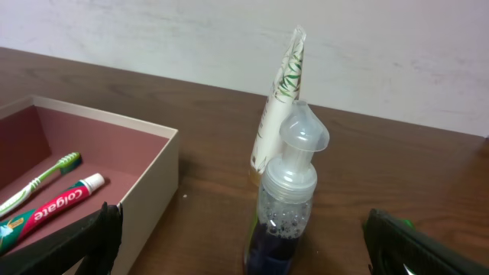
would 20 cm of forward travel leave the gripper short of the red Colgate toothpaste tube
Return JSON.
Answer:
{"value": false}
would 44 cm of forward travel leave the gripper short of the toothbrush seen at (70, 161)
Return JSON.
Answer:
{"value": false}
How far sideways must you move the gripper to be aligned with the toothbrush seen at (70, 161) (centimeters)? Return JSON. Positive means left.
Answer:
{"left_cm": 21.5}
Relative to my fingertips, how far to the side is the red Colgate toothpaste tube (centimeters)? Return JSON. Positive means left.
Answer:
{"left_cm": 21.0}
